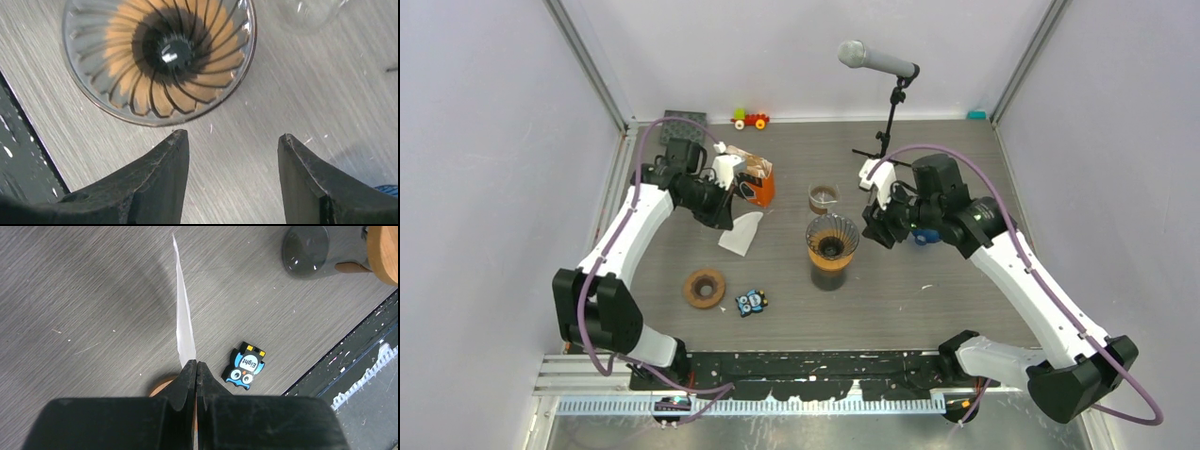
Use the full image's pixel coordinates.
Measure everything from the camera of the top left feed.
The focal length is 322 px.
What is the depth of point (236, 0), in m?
0.190
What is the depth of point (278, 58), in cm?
38.5
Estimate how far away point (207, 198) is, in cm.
37.5
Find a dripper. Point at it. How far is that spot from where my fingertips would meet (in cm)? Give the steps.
Where the fingertips would meet: pixel (232, 140), depth ≈ 14.9 cm
Dripper: pixel (225, 16), depth ≈ 20.5 cm
Ahead = object depth − fingertip depth = 20.5 − 14.9 = 5.6 cm
Right of the fingertips ≈ -0.6 cm
Down from the fingertips ≈ -7.2 cm
Straight-line distance = √(ahead² + right² + down²) = √(5.6² + (-0.6)² + (-7.2)²) = 9.1 cm
